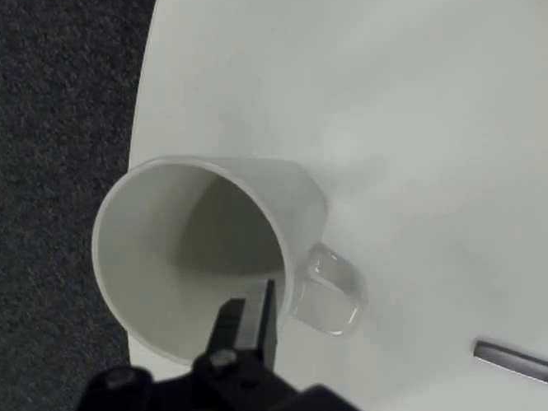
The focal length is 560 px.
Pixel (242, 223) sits 32.7 cm from the camera.
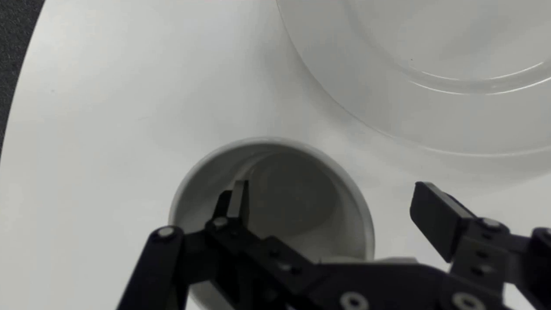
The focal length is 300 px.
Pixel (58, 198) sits 26.5 cm from the camera.
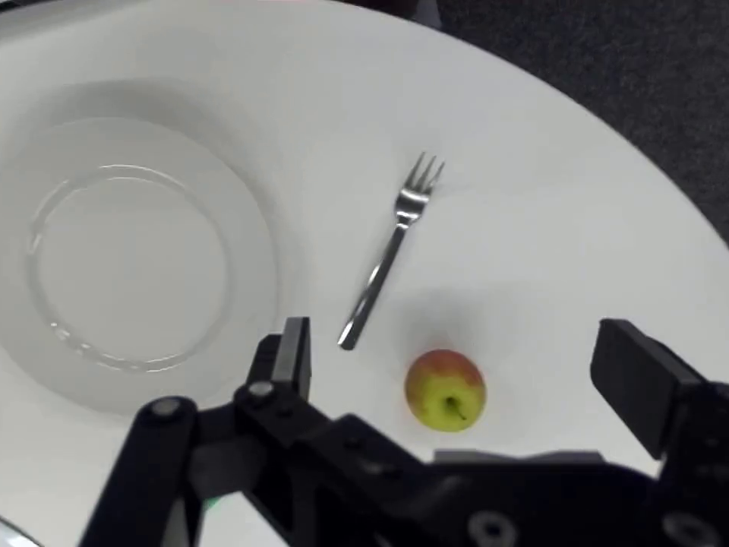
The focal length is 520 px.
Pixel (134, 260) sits 44.2 cm from the camera.
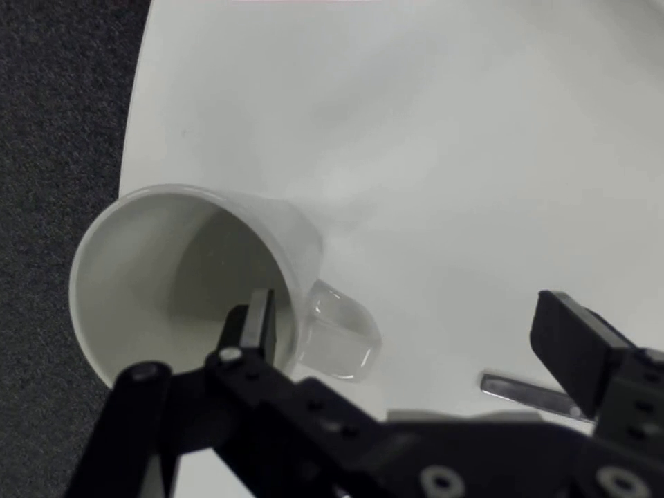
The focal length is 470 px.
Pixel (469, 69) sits 23.3 cm from the camera.
